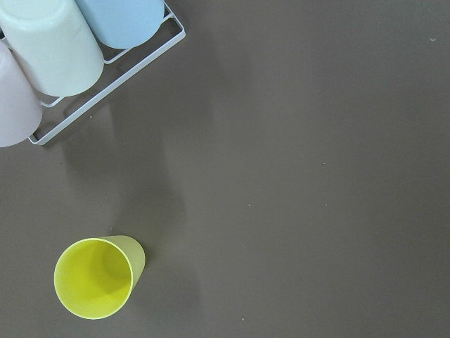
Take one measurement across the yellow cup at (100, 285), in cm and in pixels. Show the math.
Actual size ~ 8.3 cm
Edge pixels: (96, 238), (104, 318)
Apparent size = sqrt((104 - 96)**2 + (318 - 238)**2) = 80 px
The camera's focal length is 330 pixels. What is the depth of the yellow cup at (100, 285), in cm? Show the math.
Depth = focal length * actual size / apparent size = 330 * 8.3 / 80 = 34.2 cm
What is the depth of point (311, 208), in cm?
38.5
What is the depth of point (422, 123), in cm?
38.6
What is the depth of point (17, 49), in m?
0.258
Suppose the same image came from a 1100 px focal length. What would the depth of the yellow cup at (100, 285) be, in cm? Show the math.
Depth = focal length * actual size / apparent size = 1100 * 8.3 / 80 = 114.1 cm
